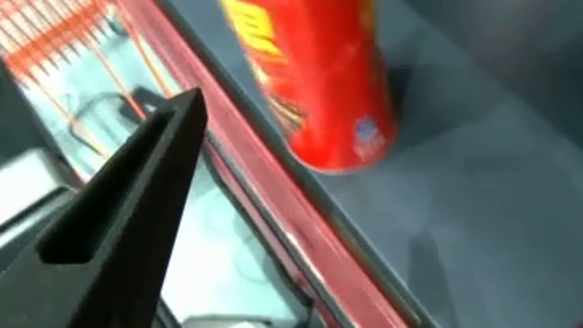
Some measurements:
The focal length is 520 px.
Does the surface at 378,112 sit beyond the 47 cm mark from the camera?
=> no
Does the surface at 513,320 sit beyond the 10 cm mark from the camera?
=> yes
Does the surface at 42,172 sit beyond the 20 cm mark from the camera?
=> yes
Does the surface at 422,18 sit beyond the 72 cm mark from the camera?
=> no
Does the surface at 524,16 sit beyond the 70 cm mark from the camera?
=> no
